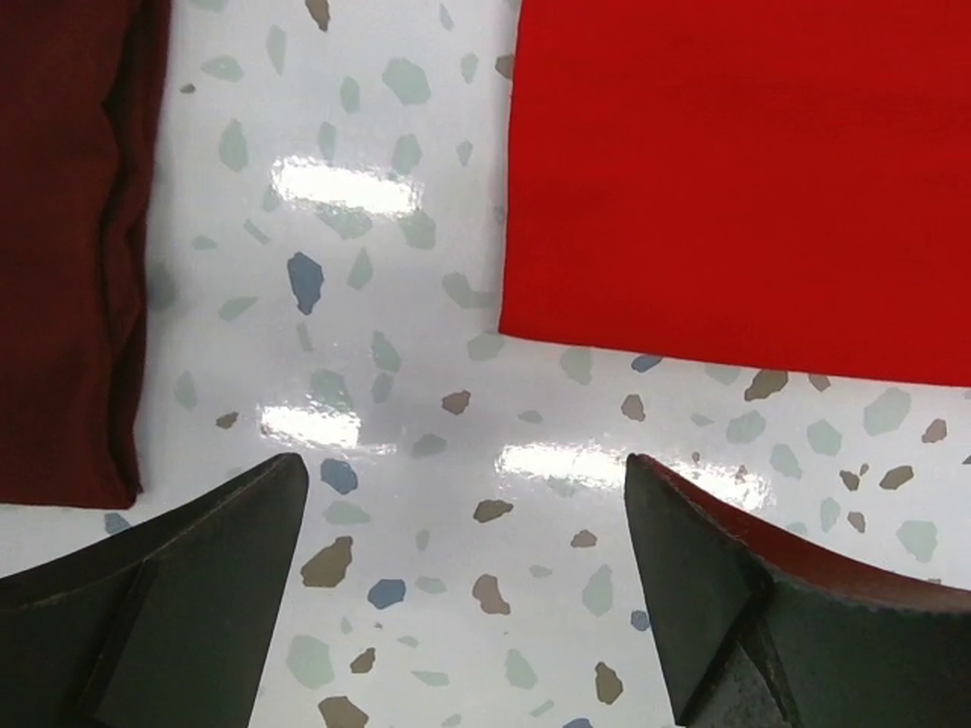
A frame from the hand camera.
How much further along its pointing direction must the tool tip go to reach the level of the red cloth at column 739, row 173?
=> 10.9 centimetres.
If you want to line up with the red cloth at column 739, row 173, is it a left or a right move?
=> Right.
